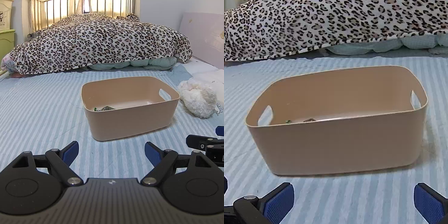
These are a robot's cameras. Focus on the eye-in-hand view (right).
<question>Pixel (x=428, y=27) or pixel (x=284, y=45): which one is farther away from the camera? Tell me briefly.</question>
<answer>That would be pixel (x=284, y=45).</answer>
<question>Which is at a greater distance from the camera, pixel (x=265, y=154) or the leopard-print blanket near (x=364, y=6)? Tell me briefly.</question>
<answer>The leopard-print blanket near (x=364, y=6) is further.</answer>
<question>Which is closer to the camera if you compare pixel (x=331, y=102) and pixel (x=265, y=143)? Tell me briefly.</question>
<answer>Closer: pixel (x=265, y=143)</answer>
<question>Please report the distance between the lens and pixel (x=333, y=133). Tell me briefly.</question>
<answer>That's 313 millimeters.</answer>
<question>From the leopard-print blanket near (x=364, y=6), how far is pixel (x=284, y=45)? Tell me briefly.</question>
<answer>roughly 366 millimeters</answer>
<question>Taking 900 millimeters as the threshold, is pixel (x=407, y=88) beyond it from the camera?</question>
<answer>No</answer>
